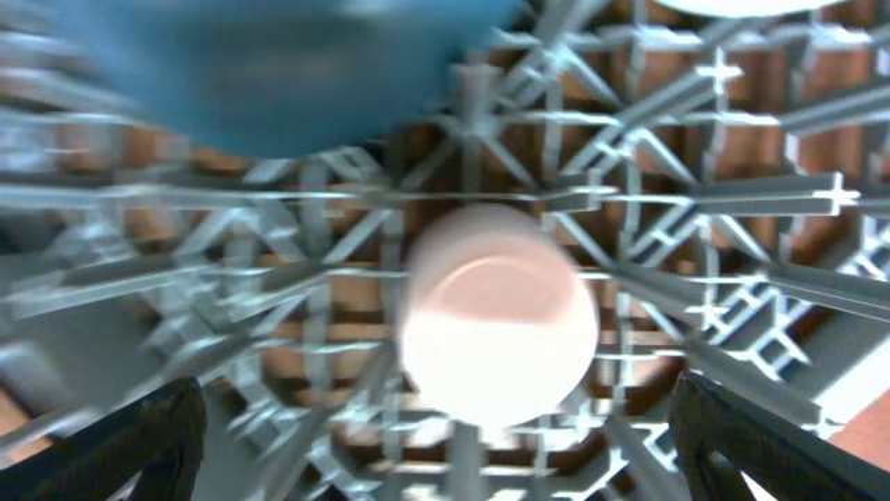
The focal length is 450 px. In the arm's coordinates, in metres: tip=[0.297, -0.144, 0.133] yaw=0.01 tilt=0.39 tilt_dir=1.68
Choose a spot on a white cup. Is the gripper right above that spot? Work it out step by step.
White cup: pixel (499, 315)
Spot straight below the gripper: (446, 356)
Error right in the picture ≈ 0.016 m
Error up in the picture ≈ 0.013 m
Picture right, in the arm's axes = (cos(yaw), sin(yaw)) = (cos(0.01), sin(0.01)) = (1.000, 0.010)
Picture up, in the arm's axes = (-sin(yaw), cos(yaw)) = (-0.010, 1.000)
Move = error right * picture right + error up * picture up = 0.016 * (1.000, 0.010) + 0.013 * (-0.010, 1.000) = (0.016, 0.013) m
Goal = tip + move = (0.297, -0.144) + (0.016, 0.013) = (0.313, -0.131) m
Distance to move = sqrt(0.016^2 + 0.013^2) = 0.021 m
Lined up (within 0.02 m)? 0.021 >= 0.02, so no
